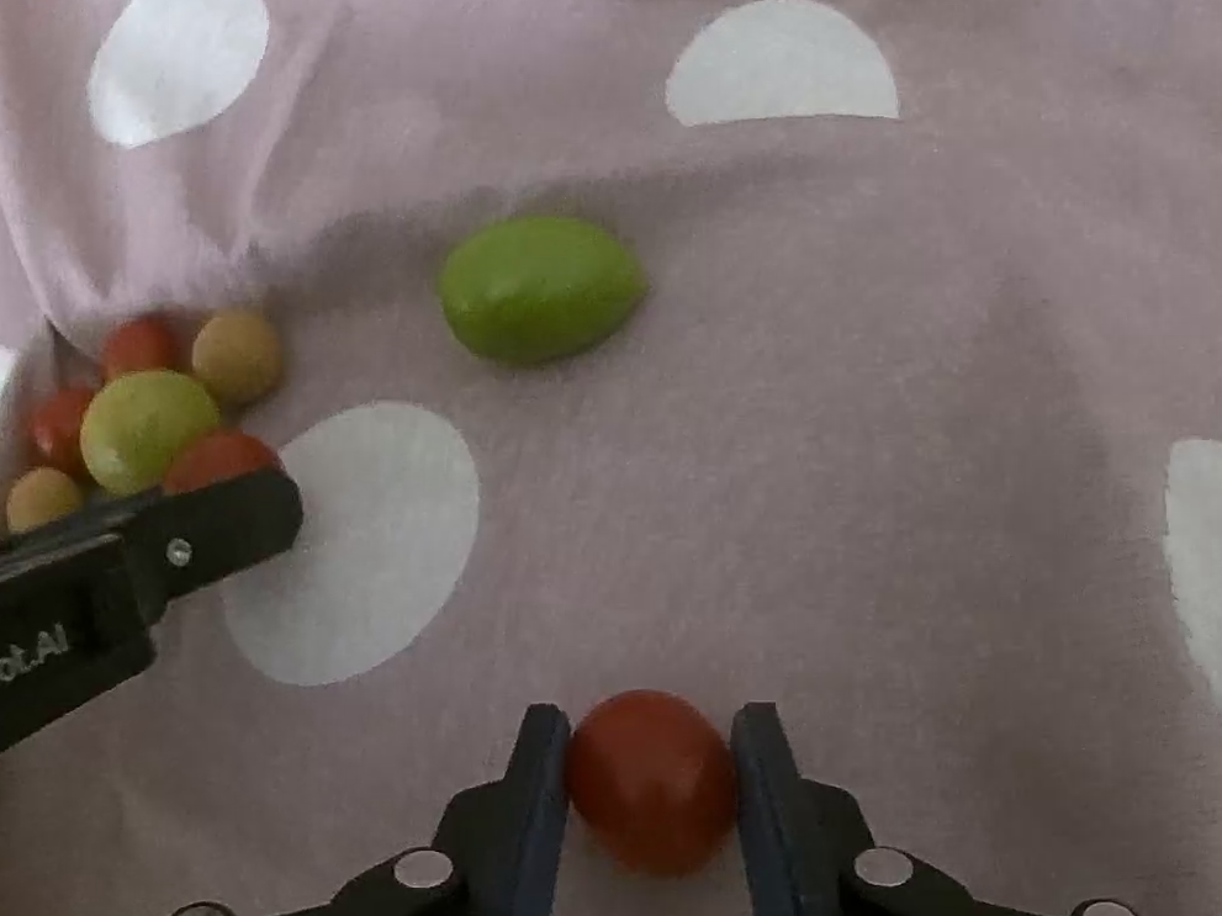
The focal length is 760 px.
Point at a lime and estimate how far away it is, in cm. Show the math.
Pixel: (541, 290)
Endpoints: (448, 322), (634, 251)
Size in pixels = sqrt((634 - 448)^2 + (322 - 251)^2) = 199 px
Actual size ≈ 4.4 cm
Depth = focal length * actual size / size in pixels = 760 * 4.4 / 199 = 16.8 cm
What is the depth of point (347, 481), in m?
0.169
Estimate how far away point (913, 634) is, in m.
0.126
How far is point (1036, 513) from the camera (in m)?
0.116
